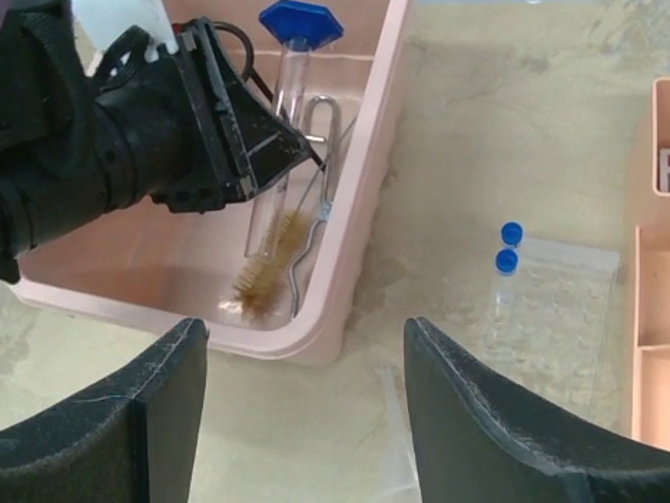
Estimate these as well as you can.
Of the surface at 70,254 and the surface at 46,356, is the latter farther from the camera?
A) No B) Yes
B) Yes
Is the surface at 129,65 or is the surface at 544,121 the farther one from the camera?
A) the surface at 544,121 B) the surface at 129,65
A) the surface at 544,121
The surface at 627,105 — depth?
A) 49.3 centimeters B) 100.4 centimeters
A) 49.3 centimeters
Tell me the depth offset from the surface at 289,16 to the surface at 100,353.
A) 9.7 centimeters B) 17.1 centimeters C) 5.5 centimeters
A) 9.7 centimeters
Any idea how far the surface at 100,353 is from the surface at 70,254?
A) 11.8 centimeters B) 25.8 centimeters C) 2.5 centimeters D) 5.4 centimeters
A) 11.8 centimeters
